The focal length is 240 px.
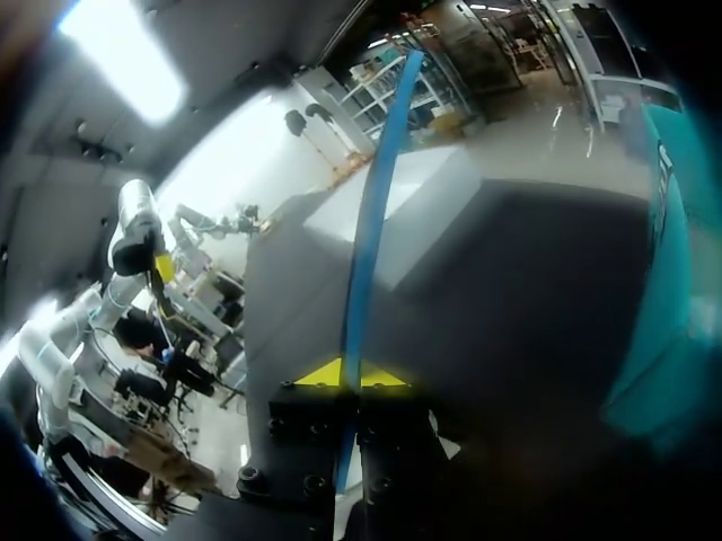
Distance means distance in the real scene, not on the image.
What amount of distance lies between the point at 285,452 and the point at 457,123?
3503 millimetres

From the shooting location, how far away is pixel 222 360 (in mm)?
1743

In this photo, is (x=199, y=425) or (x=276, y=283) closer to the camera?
(x=276, y=283)

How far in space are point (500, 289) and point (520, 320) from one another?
54 millimetres

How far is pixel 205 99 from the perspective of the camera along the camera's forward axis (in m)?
2.918

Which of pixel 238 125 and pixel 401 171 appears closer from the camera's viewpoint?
pixel 401 171

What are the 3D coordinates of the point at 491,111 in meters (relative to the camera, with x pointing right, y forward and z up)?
(2.324, 2.814, 2.734)

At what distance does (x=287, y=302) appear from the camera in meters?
0.630

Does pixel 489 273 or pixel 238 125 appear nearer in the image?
pixel 489 273

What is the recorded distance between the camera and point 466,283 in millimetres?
294

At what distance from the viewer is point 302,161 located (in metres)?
4.231

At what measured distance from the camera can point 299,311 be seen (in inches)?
21.55

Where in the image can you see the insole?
(372, 225)

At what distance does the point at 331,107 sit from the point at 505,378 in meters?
5.314

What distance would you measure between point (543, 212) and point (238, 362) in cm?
204.3

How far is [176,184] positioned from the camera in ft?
10.573

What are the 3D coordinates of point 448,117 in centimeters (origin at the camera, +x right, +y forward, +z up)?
(124.1, 244.9, 203.1)

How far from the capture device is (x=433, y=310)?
30.2cm
